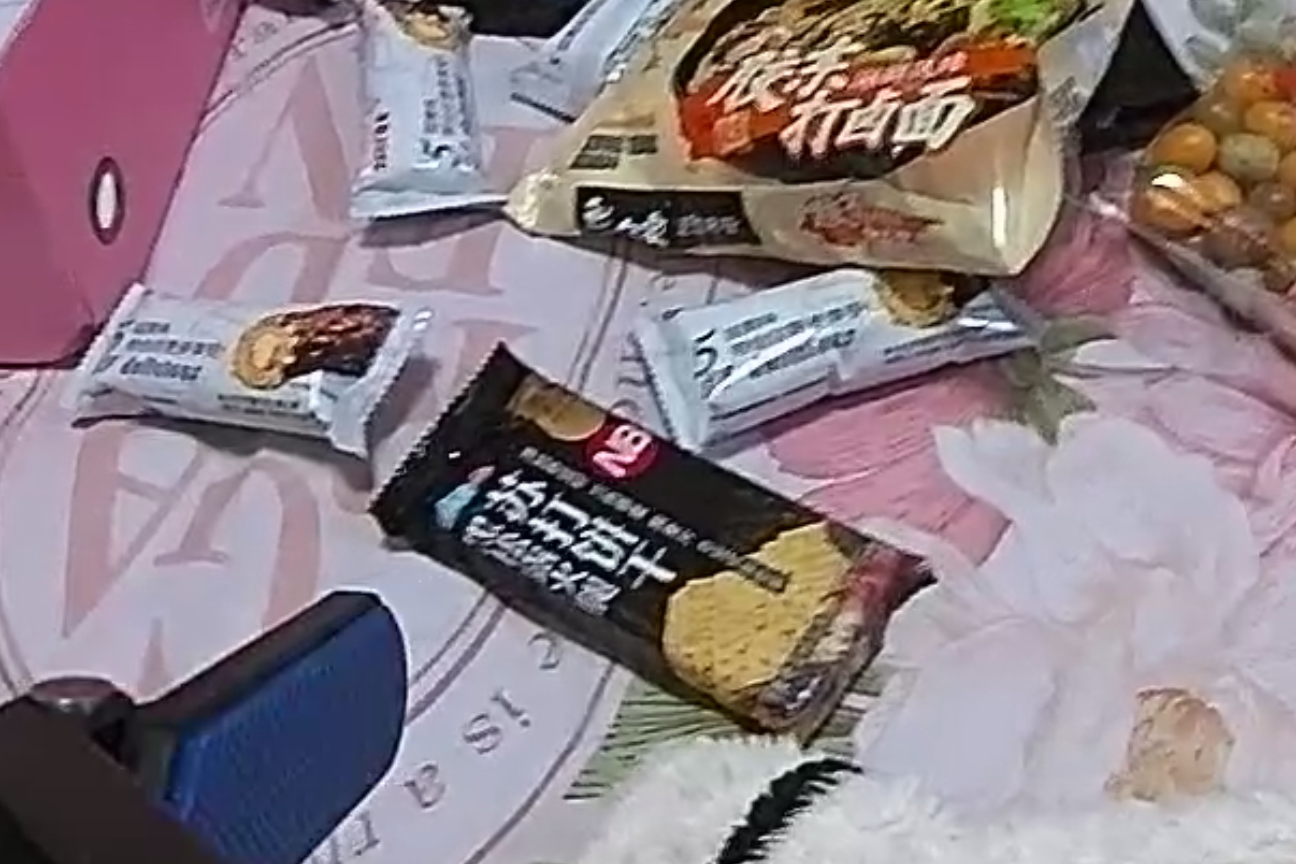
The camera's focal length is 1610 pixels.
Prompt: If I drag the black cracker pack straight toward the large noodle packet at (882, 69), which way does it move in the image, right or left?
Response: right

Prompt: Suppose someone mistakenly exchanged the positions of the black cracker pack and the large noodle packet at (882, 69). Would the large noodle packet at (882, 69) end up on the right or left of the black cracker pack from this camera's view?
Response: left

